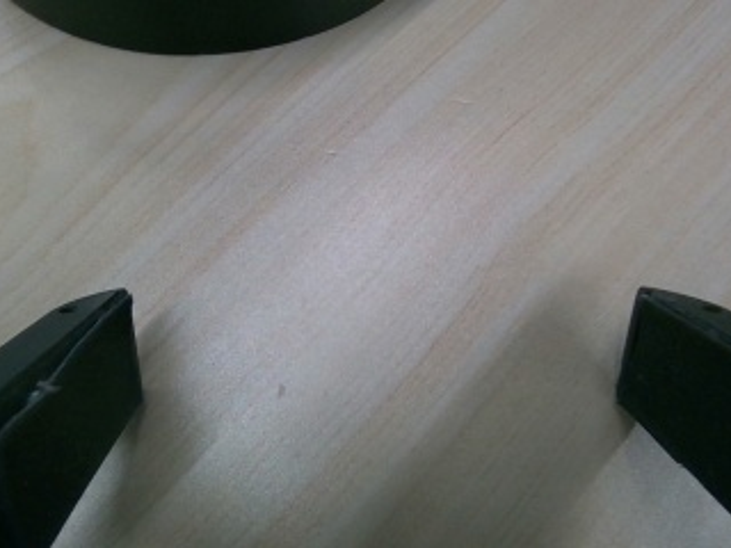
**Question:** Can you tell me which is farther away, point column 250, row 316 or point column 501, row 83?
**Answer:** Point column 501, row 83 is further away.

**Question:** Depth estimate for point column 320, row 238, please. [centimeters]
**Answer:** 11cm or so.

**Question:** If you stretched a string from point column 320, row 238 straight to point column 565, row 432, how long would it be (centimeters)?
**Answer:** Looks like 6cm.

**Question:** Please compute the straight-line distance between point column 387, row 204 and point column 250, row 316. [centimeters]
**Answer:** I'd say 4cm.

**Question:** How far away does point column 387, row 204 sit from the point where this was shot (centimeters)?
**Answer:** I'd say 11cm.

